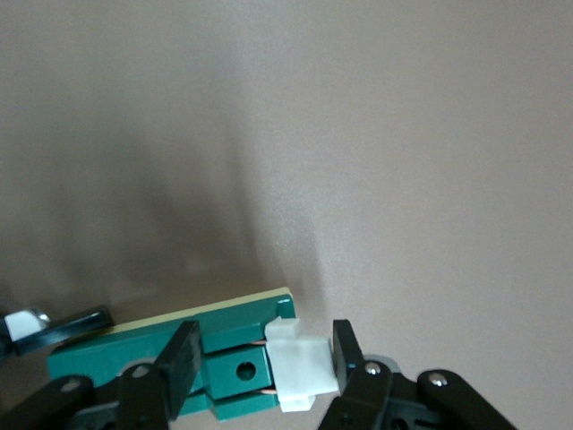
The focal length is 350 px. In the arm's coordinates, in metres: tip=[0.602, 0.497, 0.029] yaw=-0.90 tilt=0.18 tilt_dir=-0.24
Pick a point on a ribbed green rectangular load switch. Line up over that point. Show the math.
Ribbed green rectangular load switch: at (231, 380)
Where the gripper would land: (265, 342)
Gap right in the picture ~ -0.017 m
Gap up in the picture ~ -0.015 m
Picture right, in the arm's axes = (cos(yaw), sin(yaw)) = (cos(-0.90), sin(-0.90)) = (0.622, -0.783)
Picture up, in the arm's axes = (-sin(yaw), cos(yaw)) = (0.783, 0.622)
Move = gap right * picture right + gap up * picture up = -0.017 * (0.622, -0.783) + (-0.015) * (0.783, 0.622) = (-0.022, 0.004) m
Target = tip + move = (0.602, 0.497) + (-0.022, 0.004) = (0.580, 0.501) m
Distance to move = sqrt((-0.022)**2 + 0.004**2) = 0.022 m
Lined up already (within 0.02 m)? 0.022 >= 0.02, so no
